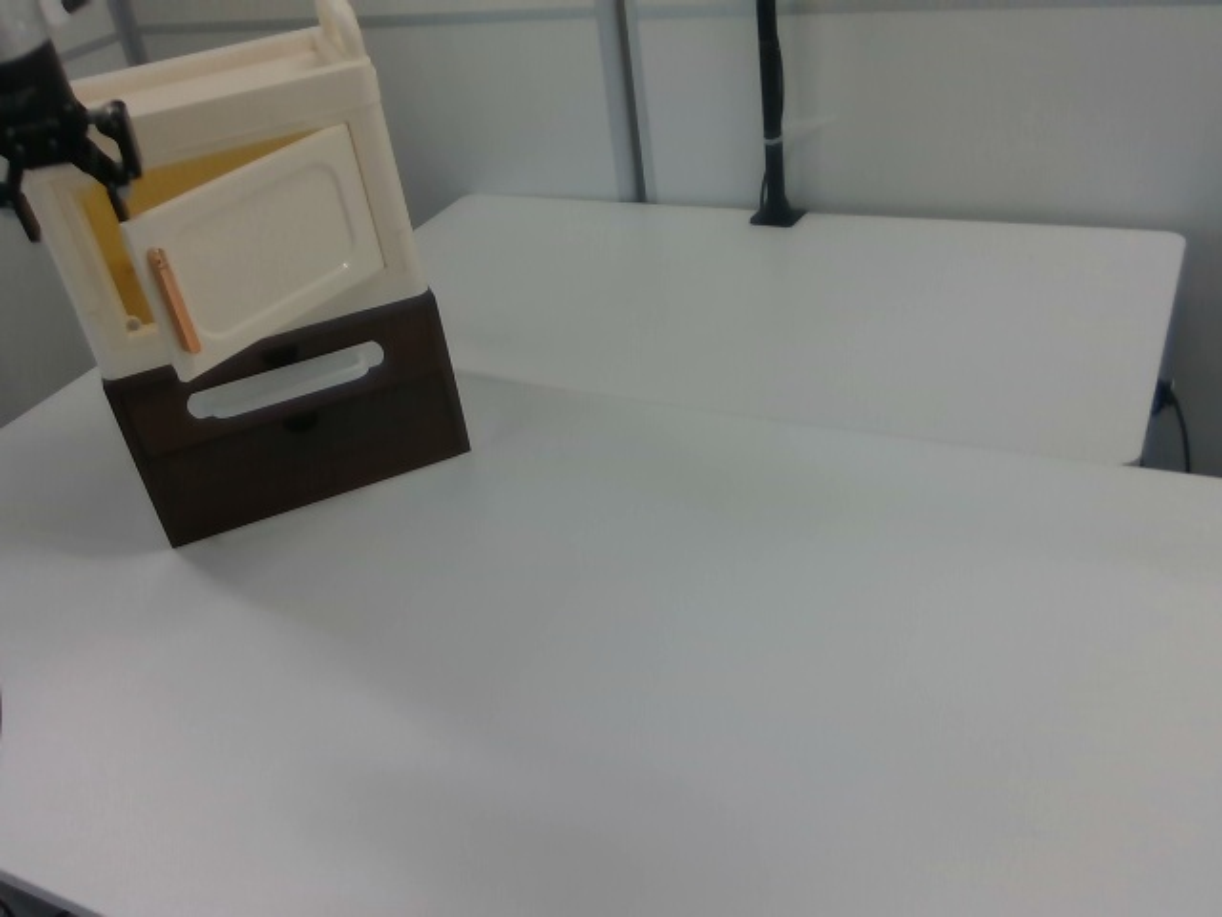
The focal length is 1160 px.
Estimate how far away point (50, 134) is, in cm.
92.7
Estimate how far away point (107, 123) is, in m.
0.938
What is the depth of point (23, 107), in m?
0.887
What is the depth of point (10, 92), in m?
0.876
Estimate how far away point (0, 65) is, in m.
0.877
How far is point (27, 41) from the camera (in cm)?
85.6
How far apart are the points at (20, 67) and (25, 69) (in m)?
0.004
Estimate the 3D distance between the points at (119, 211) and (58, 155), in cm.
6.7
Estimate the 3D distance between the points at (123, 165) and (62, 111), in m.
0.062
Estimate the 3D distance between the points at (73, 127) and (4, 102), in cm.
6.1
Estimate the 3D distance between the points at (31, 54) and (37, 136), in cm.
7.2
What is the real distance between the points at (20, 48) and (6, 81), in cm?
2.9
